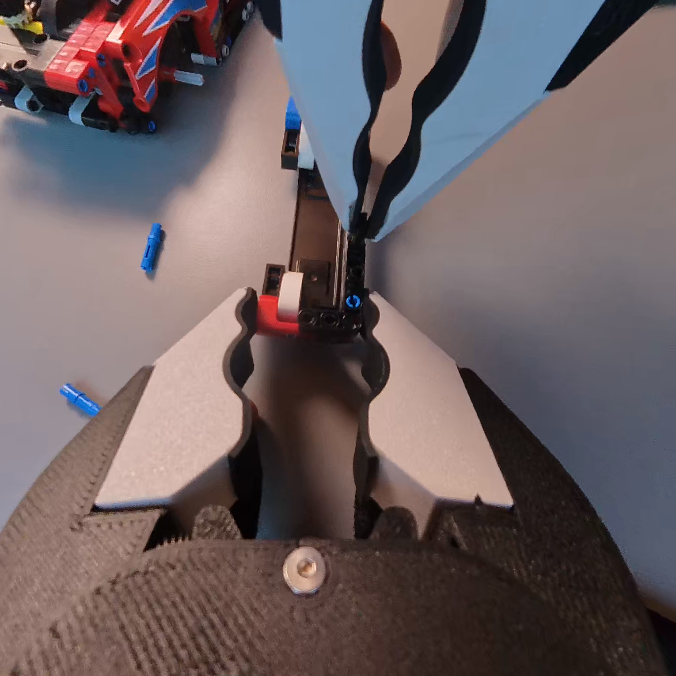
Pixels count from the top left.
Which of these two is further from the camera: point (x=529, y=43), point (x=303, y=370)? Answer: Point (x=303, y=370) is further away.
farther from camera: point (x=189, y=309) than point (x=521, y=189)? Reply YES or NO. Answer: NO.
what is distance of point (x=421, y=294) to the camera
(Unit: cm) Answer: Depth: 16.5 centimeters.
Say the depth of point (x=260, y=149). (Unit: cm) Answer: I'd estimate 18.6 centimeters.
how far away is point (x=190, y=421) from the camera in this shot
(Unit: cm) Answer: Approximately 7.5 centimeters.
